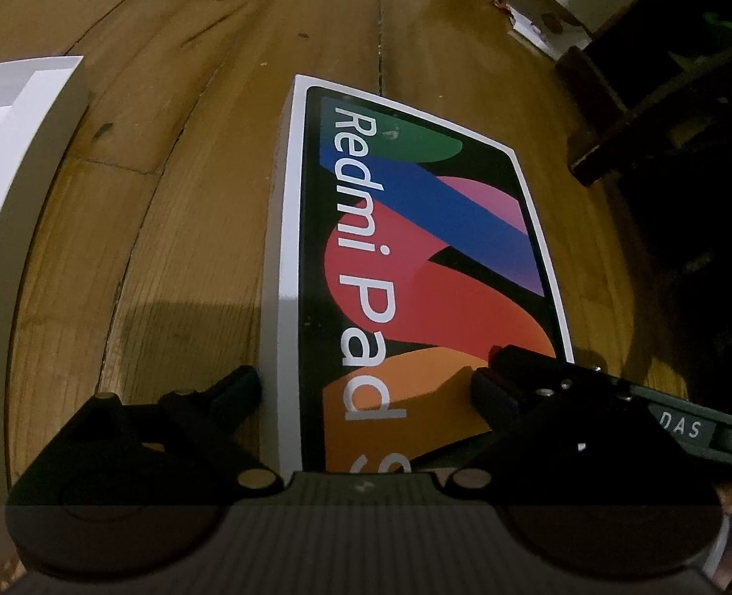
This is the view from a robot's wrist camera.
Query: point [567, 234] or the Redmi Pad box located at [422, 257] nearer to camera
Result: the Redmi Pad box located at [422, 257]
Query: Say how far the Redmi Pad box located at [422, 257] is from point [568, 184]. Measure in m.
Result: 0.304 metres
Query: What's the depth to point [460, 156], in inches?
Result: 8.4 inches
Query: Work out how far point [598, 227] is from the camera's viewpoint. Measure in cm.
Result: 36.4 centimetres
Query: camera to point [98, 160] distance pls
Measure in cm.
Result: 13.8 centimetres
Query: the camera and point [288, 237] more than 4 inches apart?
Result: yes
